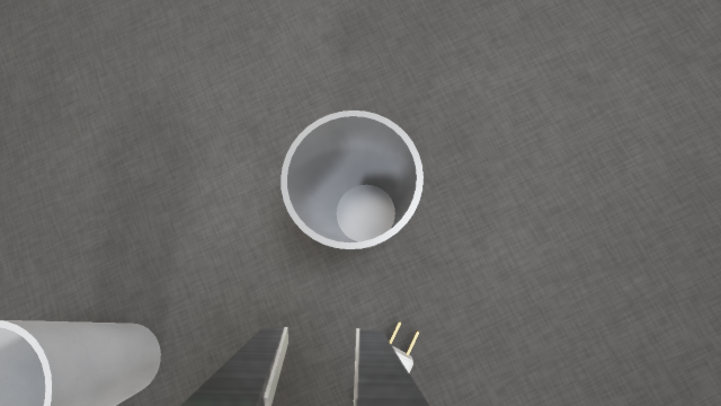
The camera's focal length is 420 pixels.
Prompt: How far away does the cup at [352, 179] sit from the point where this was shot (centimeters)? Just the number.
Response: 28.3

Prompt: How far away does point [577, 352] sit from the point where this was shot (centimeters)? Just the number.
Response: 26.8

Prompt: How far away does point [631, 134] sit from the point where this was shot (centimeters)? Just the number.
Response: 29.2

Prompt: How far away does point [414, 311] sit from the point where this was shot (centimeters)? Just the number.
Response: 28.1

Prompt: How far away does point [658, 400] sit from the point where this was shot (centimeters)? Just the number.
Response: 25.9

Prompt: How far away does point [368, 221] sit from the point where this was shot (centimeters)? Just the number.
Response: 29.2

